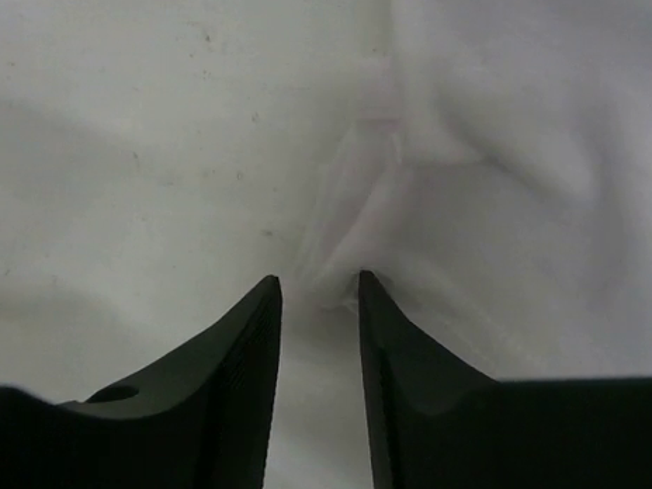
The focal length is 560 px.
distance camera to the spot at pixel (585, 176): 12 cm.
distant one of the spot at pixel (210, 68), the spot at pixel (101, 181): The spot at pixel (101, 181).
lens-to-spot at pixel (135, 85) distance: 18 cm.
